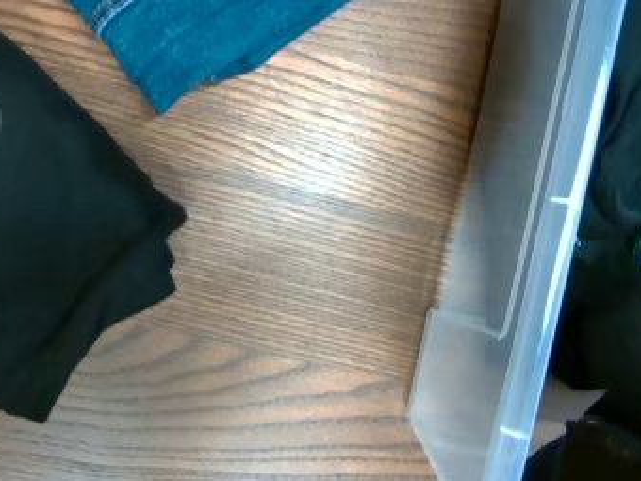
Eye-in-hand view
what's the real distance the point at (x=281, y=89) to the point at (x=506, y=123)
Answer in centimetres.
11.4cm
what's the real distance the point at (x=129, y=33) to the point at (x=564, y=36)
Answer in centimetres.
18.4cm
what's the real distance the point at (x=178, y=206) to the point at (x=161, y=221)
Answer in centimetres.
1.6cm
What's the camera depth reading for the point at (x=281, y=89)? Answer in centimetres.
32.2cm
